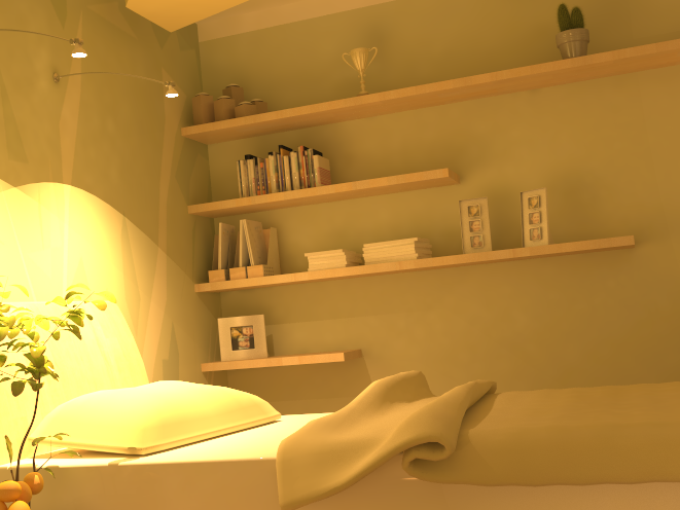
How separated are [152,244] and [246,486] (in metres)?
2.01

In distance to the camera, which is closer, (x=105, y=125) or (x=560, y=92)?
(x=105, y=125)

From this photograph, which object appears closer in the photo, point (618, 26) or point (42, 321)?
point (42, 321)

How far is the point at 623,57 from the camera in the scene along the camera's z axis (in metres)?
3.99

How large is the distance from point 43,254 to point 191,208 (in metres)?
1.27

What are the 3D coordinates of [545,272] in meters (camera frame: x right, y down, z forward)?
(0.96, 0.09, 4.34)

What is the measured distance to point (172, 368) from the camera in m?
4.24

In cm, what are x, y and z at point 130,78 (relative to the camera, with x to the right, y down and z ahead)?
(-97, -81, 417)

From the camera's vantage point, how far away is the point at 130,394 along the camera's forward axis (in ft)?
9.54

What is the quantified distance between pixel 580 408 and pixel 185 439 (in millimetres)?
1167

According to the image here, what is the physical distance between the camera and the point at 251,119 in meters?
4.50

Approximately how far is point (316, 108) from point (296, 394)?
1.46 m

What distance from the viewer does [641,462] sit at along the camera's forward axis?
2.07 m

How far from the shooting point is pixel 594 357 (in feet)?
14.0

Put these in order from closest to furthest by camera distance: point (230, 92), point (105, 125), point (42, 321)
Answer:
point (42, 321) → point (105, 125) → point (230, 92)

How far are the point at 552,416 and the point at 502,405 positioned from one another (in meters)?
0.38

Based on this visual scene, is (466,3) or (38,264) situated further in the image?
(466,3)

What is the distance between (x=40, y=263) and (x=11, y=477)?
97 centimetres

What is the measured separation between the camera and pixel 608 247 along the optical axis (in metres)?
3.97

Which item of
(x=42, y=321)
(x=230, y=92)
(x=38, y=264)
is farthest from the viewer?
(x=230, y=92)

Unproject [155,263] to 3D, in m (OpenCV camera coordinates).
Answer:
(-0.86, 0.04, 4.21)

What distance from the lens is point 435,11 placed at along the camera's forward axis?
4555mm

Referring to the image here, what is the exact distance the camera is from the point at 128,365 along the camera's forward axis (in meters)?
3.55
